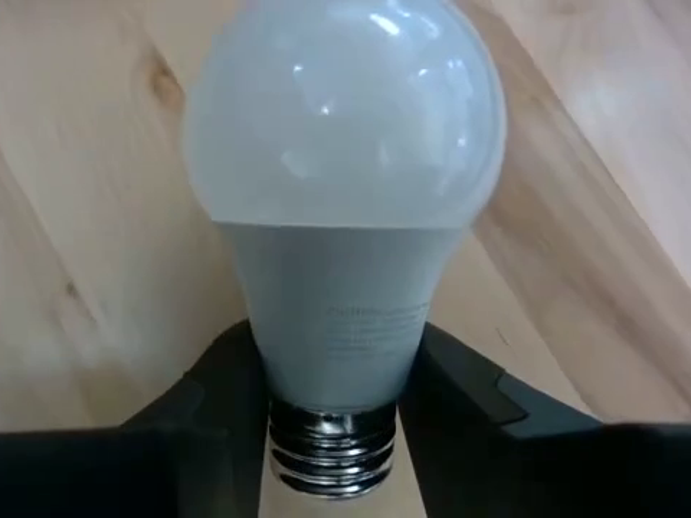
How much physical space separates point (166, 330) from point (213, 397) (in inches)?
1.81

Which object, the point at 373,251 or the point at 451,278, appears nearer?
the point at 373,251

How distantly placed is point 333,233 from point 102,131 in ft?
0.243

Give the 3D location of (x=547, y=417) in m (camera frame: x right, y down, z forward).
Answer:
(0.026, 0.021, 0.065)

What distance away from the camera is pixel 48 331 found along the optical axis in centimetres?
10.0

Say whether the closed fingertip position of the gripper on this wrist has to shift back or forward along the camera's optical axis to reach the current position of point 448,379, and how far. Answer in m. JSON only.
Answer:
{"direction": "back", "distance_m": 0.032}

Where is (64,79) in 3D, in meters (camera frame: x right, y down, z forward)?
(-0.070, -0.045, 0.109)

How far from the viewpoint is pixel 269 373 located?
0.086m

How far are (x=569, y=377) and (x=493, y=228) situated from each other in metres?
0.042

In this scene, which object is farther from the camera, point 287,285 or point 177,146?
point 177,146

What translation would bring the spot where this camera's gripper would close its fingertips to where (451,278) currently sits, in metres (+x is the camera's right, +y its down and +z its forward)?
(0.027, -0.013, 0.012)

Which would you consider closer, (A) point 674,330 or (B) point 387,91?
(B) point 387,91

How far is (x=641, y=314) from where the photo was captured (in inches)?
5.20

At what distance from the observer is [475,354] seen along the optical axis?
0.086 metres

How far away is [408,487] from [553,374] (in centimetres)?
4.6

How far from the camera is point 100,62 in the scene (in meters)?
0.112

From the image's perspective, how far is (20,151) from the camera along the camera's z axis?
0.343 feet

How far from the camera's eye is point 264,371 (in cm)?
8.3

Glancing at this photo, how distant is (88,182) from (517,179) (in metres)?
0.110

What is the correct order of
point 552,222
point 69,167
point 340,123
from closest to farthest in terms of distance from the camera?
point 340,123, point 69,167, point 552,222

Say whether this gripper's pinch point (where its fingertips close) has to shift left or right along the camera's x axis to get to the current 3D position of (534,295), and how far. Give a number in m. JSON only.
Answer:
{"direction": "right", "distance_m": 0.049}

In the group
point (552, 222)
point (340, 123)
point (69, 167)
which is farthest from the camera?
point (552, 222)

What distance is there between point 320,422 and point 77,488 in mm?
55

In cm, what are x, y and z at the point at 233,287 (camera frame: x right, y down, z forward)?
(-2.7, 0.7, 11.0)

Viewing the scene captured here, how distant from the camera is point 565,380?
12.4 centimetres

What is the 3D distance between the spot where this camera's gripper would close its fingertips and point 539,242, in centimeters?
5.9

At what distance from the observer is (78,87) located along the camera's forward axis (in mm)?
110
